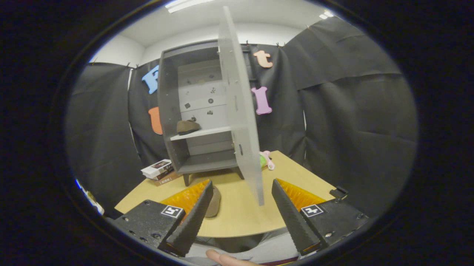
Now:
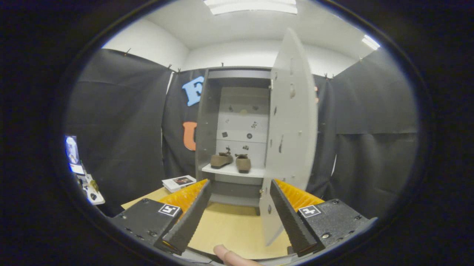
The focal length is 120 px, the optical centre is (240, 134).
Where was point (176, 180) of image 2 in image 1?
[154, 165]
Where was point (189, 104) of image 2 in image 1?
[150, 92]
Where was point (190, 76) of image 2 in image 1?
[148, 68]
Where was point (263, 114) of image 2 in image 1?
[220, 79]
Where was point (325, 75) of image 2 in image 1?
[277, 44]
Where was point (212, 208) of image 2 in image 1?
[196, 183]
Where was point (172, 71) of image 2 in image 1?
[131, 68]
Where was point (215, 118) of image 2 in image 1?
[175, 94]
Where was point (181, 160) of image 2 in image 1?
[154, 148]
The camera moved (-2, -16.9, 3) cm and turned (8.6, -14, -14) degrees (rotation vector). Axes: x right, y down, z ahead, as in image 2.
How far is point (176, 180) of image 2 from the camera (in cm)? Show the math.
In image 1: (154, 165)
Lens distortion: too large to triangulate
Depth by eye ~ 74.6 cm
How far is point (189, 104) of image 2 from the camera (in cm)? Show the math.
In image 1: (150, 92)
Lens distortion: too large to triangulate
Depth by eye ~ 107.3 cm
